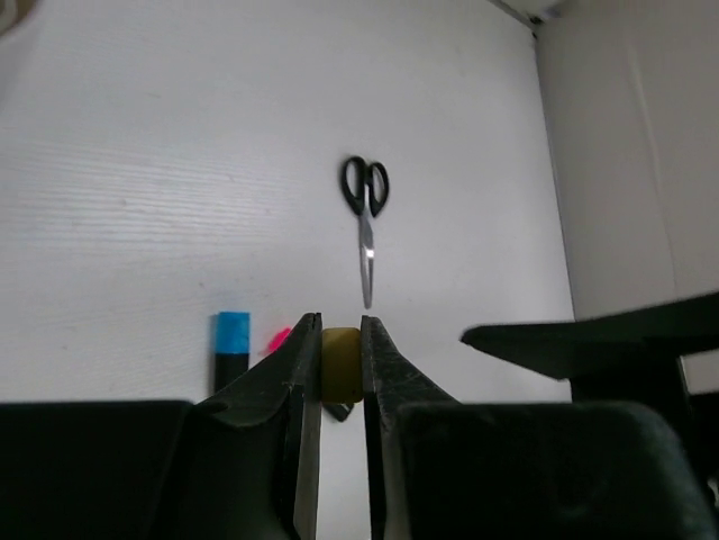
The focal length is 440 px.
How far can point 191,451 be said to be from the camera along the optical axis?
41mm

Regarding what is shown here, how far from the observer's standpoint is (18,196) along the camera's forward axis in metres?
0.268

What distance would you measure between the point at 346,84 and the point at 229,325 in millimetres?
288

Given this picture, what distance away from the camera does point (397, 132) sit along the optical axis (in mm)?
517

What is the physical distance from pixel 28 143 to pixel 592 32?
916 millimetres

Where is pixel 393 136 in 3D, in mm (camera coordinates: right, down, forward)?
(36, -162, 511)

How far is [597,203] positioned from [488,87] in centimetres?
32.5

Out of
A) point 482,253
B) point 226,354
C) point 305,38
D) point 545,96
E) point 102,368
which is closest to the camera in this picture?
point 102,368

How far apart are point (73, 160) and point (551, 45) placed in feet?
2.940

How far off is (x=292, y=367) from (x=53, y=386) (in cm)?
25.1

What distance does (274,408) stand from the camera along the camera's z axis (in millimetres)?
72

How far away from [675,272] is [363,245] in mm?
603

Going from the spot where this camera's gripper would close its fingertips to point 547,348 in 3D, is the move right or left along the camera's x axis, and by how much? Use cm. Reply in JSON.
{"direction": "right", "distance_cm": 8.1}

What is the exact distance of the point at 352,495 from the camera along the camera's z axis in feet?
1.359

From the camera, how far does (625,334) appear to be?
0.168m

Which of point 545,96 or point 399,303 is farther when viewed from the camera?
point 545,96

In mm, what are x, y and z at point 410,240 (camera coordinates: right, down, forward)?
(55, -42, 512)

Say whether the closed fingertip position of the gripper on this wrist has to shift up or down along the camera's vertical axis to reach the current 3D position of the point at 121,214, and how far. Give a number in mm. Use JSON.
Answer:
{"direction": "up", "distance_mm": 60}

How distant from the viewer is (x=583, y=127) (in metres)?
0.830

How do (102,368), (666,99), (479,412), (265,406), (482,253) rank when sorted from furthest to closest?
1. (666,99)
2. (482,253)
3. (102,368)
4. (265,406)
5. (479,412)

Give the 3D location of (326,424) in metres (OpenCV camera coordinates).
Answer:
(-0.033, 0.136, 0.403)

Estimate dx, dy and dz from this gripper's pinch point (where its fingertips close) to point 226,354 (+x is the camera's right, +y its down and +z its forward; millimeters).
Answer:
(-98, 43, 183)

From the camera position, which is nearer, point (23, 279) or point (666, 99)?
point (23, 279)

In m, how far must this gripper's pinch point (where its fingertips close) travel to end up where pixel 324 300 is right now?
0.270

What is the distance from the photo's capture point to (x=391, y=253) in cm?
48.7

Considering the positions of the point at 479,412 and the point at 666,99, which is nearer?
the point at 479,412

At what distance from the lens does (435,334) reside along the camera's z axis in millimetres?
523
